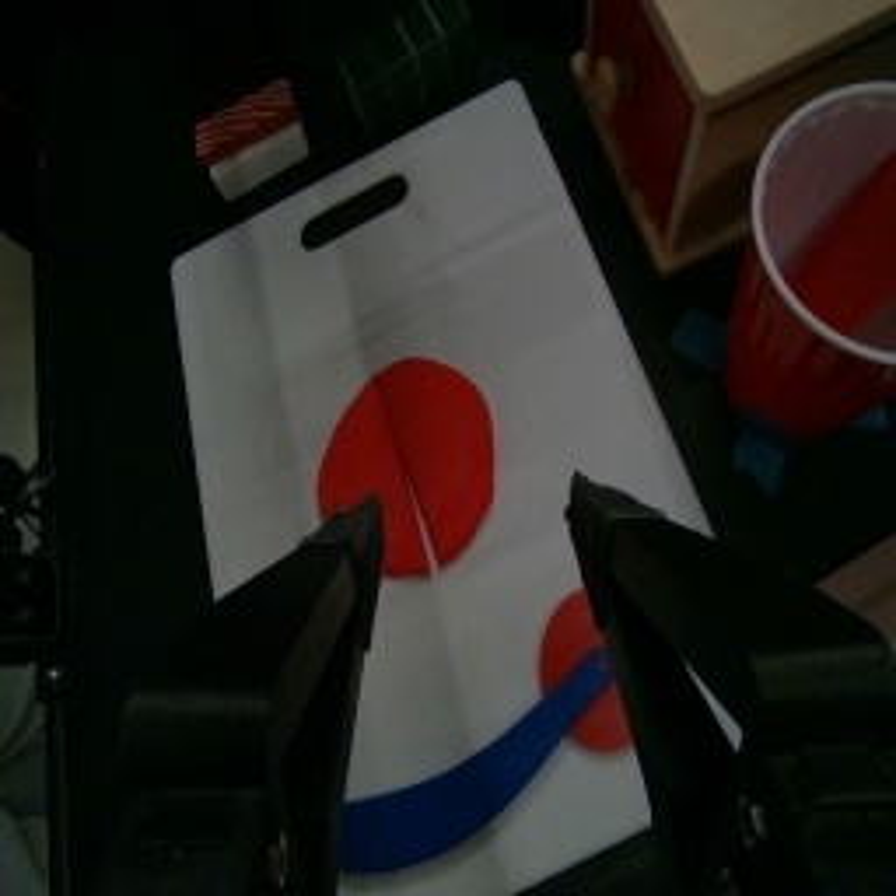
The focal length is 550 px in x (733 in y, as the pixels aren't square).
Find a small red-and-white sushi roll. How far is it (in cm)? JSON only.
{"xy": [250, 134], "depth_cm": 42.4}
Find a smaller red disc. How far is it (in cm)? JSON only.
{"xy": [589, 649], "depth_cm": 29.8}
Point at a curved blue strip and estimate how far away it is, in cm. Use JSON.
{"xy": [456, 799], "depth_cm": 28.6}
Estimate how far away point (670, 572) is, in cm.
9.4
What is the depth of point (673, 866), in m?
0.100
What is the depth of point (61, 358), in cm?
42.5
